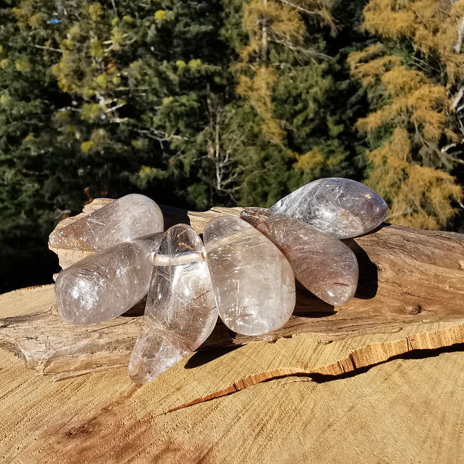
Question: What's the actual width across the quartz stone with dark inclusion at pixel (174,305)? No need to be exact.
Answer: roughly 0.02 m

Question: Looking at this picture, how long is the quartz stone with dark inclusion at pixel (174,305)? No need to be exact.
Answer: close to 0.04 m

